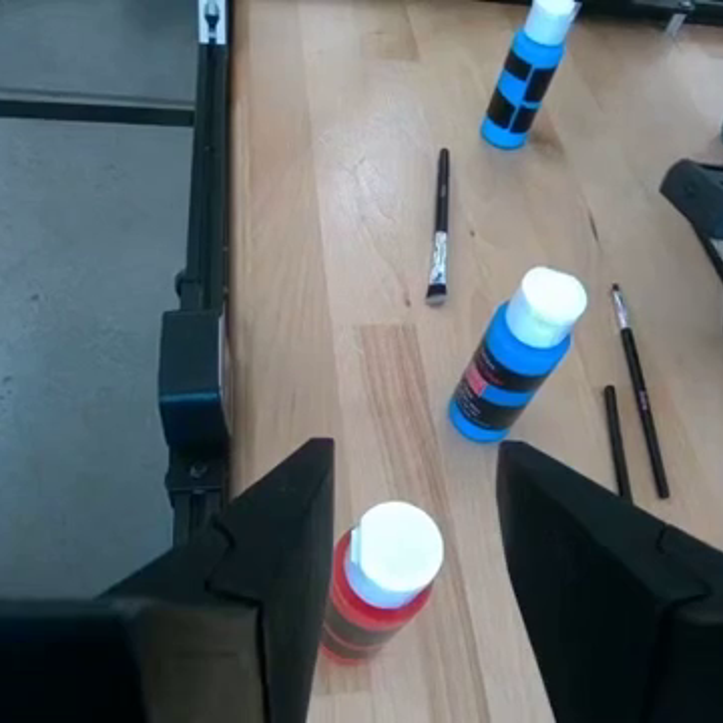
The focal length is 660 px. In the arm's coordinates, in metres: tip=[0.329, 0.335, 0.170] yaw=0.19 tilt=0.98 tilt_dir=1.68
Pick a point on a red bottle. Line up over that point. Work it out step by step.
Red bottle: pixel (382, 577)
Going straight down, the gripper lands at: (354, 629)
Offset right in the image ≈ 0.005 m
Offset up in the image ≈ 0.007 m
Image right, in the arm's axes = (cos(yaw), sin(yaw)) = (cos(0.19), sin(0.19)) = (0.982, 0.189)
Image up, in the arm's axes = (-sin(yaw), cos(yaw)) = (-0.189, 0.982)
Move = offset right × image right + offset up × image up = 0.005 × (0.982, 0.189) + 0.007 × (-0.189, 0.982) = (0.004, 0.008) m
Goal = tip + move = (0.329, 0.335) + (0.004, 0.008) = (0.333, 0.343) m
Distance to move = √(0.004² + 0.008²) = 0.009 m
Lined up before the move (within 0.02 m)? 0.009 < 0.02, so yes
